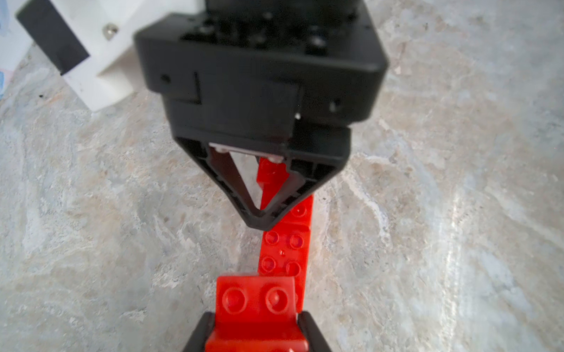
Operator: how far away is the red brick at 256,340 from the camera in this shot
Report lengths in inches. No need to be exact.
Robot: Depth: 3 in.
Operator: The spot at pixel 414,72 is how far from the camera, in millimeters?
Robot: It's 232 mm away.
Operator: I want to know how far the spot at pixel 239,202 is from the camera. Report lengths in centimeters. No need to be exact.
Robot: That's 13 cm.
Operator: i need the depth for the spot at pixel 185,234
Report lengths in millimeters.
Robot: About 205 mm.
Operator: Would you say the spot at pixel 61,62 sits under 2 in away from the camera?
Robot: No.
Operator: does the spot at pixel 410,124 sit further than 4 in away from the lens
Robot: Yes.
